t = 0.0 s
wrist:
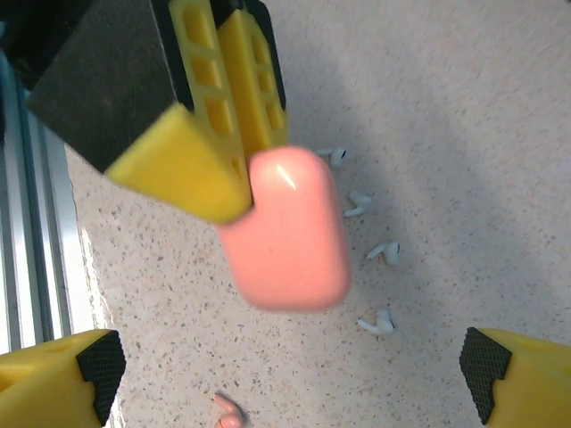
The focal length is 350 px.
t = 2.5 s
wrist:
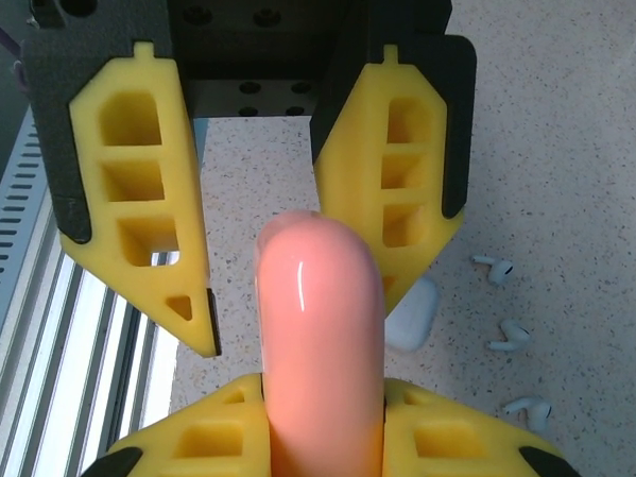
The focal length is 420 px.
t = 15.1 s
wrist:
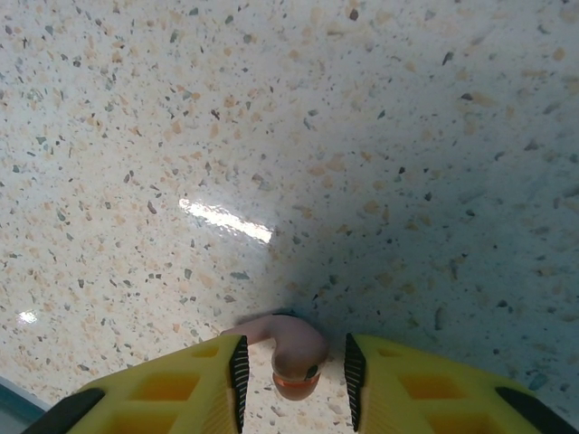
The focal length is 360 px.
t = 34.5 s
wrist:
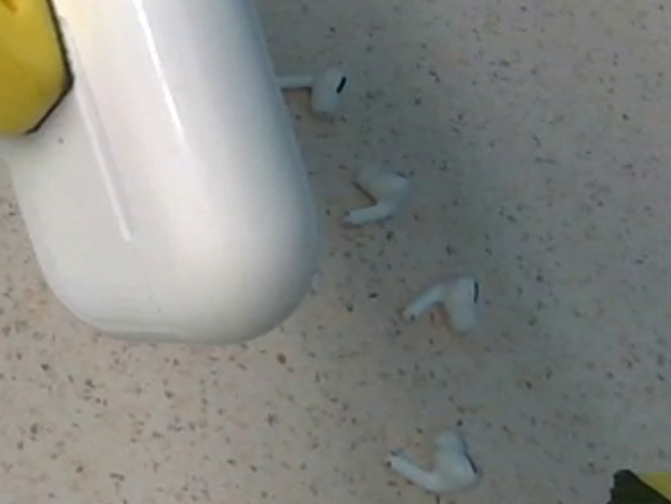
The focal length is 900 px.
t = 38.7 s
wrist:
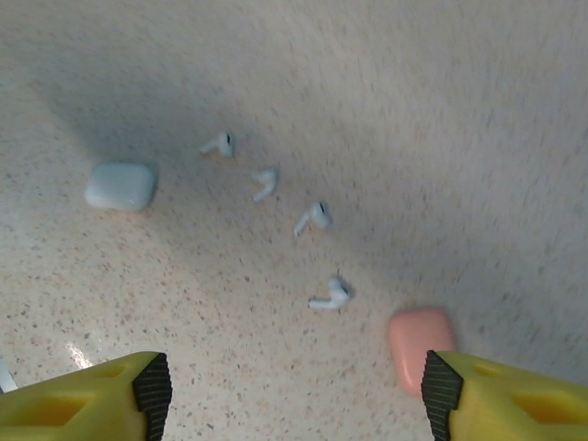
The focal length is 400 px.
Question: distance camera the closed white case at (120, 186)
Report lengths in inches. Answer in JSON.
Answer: {"value_in": 13.5}

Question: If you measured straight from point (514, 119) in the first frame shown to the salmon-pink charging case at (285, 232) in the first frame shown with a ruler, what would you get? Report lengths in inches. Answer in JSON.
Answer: {"value_in": 17.0}

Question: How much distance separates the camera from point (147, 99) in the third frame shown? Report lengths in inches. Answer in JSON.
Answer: {"value_in": 3.9}

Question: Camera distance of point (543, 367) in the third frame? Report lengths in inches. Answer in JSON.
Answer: {"value_in": 3.2}

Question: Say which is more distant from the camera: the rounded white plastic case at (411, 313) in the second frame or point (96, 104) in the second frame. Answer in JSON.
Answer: {"value": "rounded white plastic case at (411, 313) in the second frame"}

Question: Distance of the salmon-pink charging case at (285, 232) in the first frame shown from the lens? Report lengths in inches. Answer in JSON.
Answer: {"value_in": 4.3}

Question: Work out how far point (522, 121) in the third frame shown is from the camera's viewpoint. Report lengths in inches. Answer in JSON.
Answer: {"value_in": 2.8}

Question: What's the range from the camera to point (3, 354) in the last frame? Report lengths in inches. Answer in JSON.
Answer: {"value_in": 12.4}

